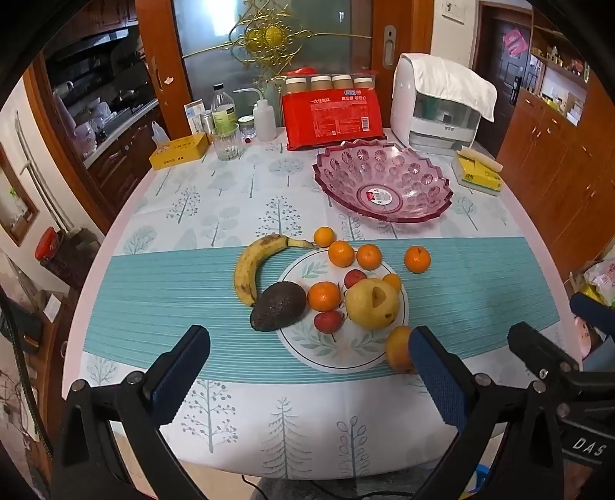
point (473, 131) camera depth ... 516 millimetres
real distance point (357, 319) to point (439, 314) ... 146 millimetres
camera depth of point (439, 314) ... 317 millimetres
